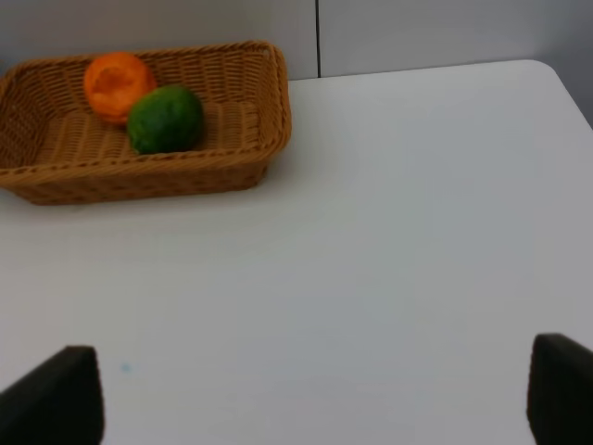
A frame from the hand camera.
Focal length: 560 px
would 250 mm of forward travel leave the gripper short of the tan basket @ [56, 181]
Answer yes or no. yes
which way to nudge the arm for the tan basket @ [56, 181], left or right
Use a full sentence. In this image, the tan basket @ [56, 181] sits on the gripper's left.
